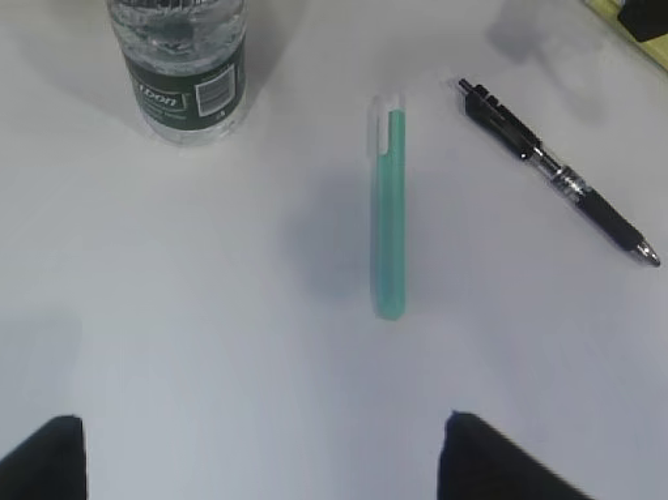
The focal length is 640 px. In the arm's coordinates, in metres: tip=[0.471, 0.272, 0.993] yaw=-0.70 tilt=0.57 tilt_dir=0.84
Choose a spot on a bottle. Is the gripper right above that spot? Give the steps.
Bottle: pixel (181, 46)
Spot straight below the gripper: (248, 439)
Gap right in the picture ≈ -0.032 m
Gap up in the picture ≈ 0.160 m
Picture right, in the arm's axes = (cos(yaw), sin(yaw)) = (cos(-0.70), sin(-0.70)) = (0.765, -0.644)
Picture up, in the arm's axes = (-sin(yaw), cos(yaw)) = (0.644, 0.765)
Move = gap right × picture right + gap up × picture up = -0.032 × (0.765, -0.644) + 0.160 × (0.644, 0.765) = (0.079, 0.143) m
Target = tip + move = (0.471, 0.272) + (0.079, 0.143) = (0.550, 0.415) m
Length of the move = √(0.079² + 0.143²) = 0.163 m
Lined up (within 0.02 m)? 0.163 ≥ 0.02, so no
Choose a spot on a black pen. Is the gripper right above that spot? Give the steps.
Black pen: pixel (483, 107)
Spot straight below the gripper: (248, 439)
Gap right in the picture ≈ 0.129 m
Gap up in the picture ≈ 0.185 m
Picture right, in the arm's axes = (cos(yaw), sin(yaw)) = (cos(-0.70), sin(-0.70)) = (0.765, -0.644)
Picture up, in the arm's axes = (-sin(yaw), cos(yaw)) = (0.644, 0.765)
Move = gap right × picture right + gap up × picture up = 0.129 × (0.765, -0.644) + 0.185 × (0.644, 0.765) = (0.218, 0.058) m
Target = tip + move = (0.471, 0.272) + (0.218, 0.058) = (0.689, 0.330) m
Length of the move = √(0.218² + 0.058²) = 0.226 m
Lined up (within 0.02 m)? 0.226 ≥ 0.02, so no
